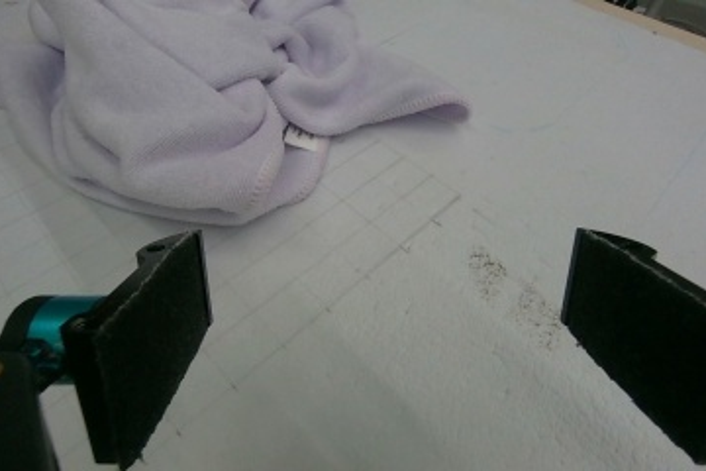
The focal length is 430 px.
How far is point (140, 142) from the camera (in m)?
0.188
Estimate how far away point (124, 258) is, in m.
0.188
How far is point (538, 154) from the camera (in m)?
0.245
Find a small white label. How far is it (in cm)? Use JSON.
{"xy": [302, 140], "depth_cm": 23.3}
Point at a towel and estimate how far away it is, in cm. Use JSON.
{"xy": [179, 108], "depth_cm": 19.7}
